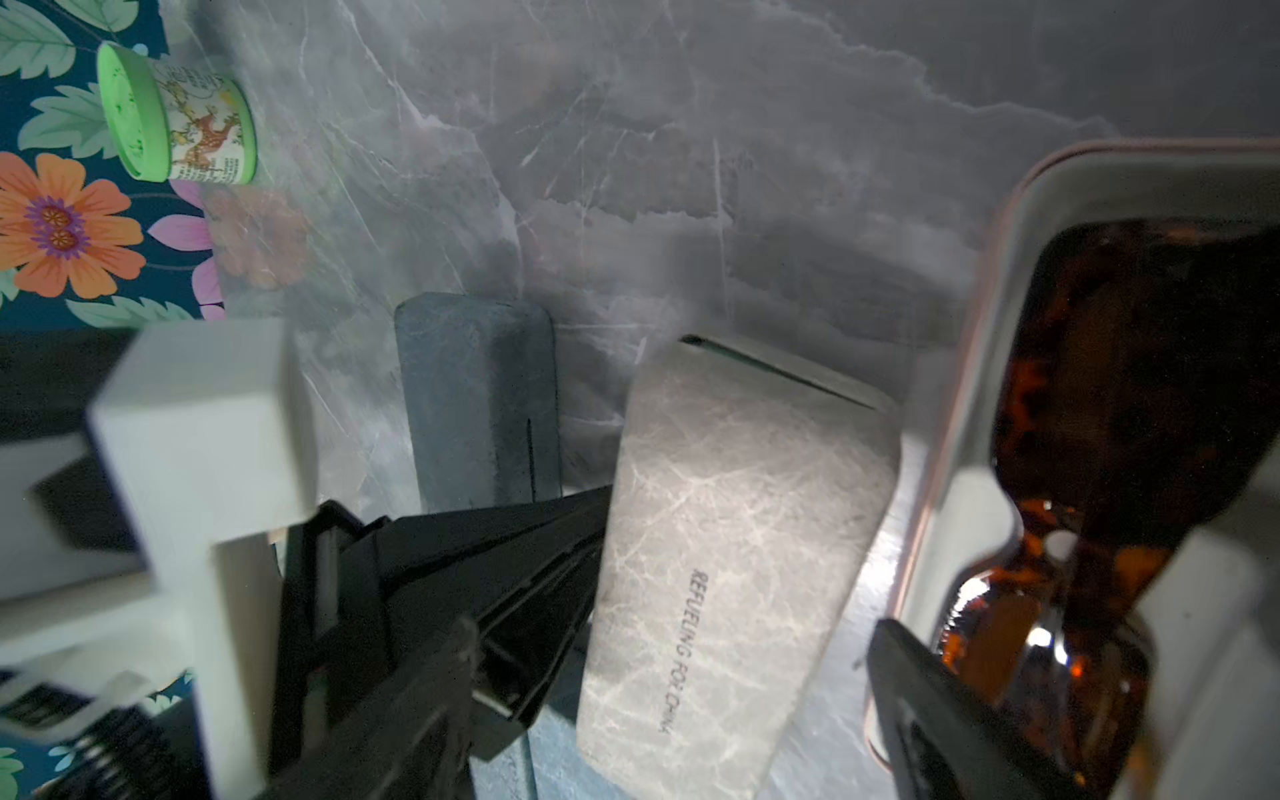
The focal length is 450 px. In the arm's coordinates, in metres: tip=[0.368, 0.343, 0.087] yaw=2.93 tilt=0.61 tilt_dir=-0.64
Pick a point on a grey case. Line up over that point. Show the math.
Grey case: at (757, 462)
Going straight down, the gripper lands at: (699, 592)
Offset right in the image: about 0.013 m
Offset up in the image: about 0.035 m
Image right, in the arm's axes = (cos(yaw), sin(yaw)) = (cos(2.93), sin(2.93)) = (-0.978, 0.210)
Image up, in the arm's axes = (-sin(yaw), cos(yaw)) = (-0.210, -0.978)
Move = offset right * image right + offset up * image up = 0.013 * (-0.978, 0.210) + 0.035 * (-0.210, -0.978) = (-0.020, -0.032) m
New position = tip + move = (0.368, 0.343) + (-0.020, -0.032) = (0.348, 0.311) m
Length of the move = sqrt((-0.020)^2 + (-0.032)^2) = 0.038 m
Lined up before moving (within 0.02 m)? 0.038 >= 0.02, so no
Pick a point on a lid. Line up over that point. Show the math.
Lid: at (127, 85)
Going straight down, the gripper lands at: (699, 592)
Offset right in the image: about -0.359 m
Offset up in the image: about 0.170 m
Image right, in the arm's axes = (cos(yaw), sin(yaw)) = (cos(2.93), sin(2.93)) = (-0.978, 0.210)
Image up, in the arm's axes = (-sin(yaw), cos(yaw)) = (-0.210, -0.978)
Move = offset right * image right + offset up * image up = -0.359 * (-0.978, 0.210) + 0.170 * (-0.210, -0.978) = (0.315, -0.242) m
New position = tip + move = (0.368, 0.343) + (0.315, -0.242) = (0.683, 0.101) m
Length of the move = sqrt(0.315^2 + (-0.242)^2) = 0.397 m
Lined up before moving (within 0.02 m)? 0.397 >= 0.02, so no
